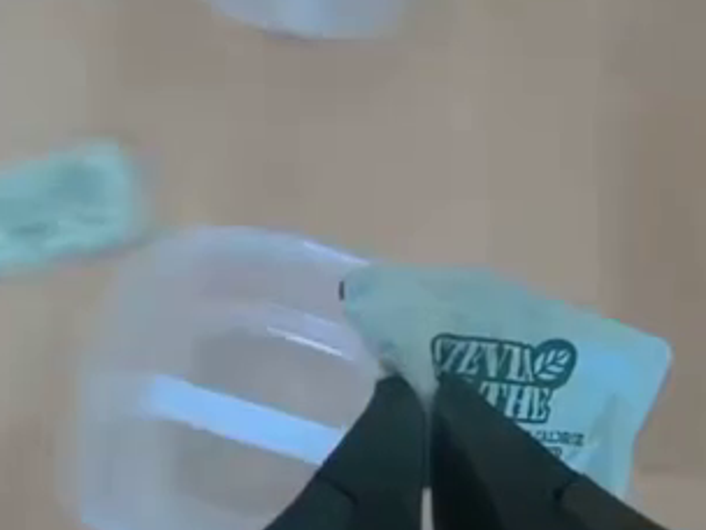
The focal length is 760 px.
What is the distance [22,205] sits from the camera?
24.5cm

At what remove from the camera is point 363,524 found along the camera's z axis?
0.064m

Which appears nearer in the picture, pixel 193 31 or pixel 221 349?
pixel 221 349

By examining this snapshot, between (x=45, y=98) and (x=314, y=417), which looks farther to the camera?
(x=45, y=98)

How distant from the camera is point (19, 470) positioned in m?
0.216

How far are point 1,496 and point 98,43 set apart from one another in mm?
156

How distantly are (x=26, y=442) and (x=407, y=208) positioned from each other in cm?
14.2

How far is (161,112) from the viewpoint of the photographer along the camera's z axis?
0.262 m

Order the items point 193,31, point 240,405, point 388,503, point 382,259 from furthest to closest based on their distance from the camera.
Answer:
point 193,31 > point 382,259 > point 240,405 > point 388,503

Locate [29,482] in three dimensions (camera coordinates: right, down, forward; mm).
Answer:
(-95, 64, 215)

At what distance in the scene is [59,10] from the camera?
0.272 m

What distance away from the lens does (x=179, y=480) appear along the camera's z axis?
22.0 centimetres

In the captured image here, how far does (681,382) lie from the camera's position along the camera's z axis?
249 millimetres

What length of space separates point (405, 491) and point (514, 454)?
0.015 m

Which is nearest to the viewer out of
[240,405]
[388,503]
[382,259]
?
[388,503]

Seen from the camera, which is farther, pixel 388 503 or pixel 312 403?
pixel 312 403

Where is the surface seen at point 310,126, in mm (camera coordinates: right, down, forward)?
(-15, -48, 267)

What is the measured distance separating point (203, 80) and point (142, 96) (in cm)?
2.2

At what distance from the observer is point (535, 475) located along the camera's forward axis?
0.242 ft

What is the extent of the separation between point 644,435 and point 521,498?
0.632 feet

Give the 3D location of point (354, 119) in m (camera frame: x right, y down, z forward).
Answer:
(0.000, -0.051, 0.269)

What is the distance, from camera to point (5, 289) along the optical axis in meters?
0.235

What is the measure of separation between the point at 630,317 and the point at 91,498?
0.182 metres
